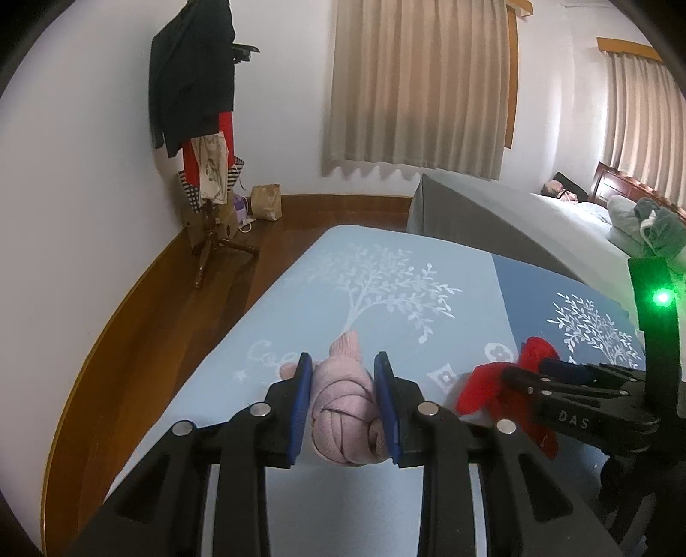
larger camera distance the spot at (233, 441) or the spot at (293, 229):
spot at (293, 229)
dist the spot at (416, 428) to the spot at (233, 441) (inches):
2.1
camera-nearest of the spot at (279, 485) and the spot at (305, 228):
spot at (279, 485)
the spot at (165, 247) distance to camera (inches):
45.0
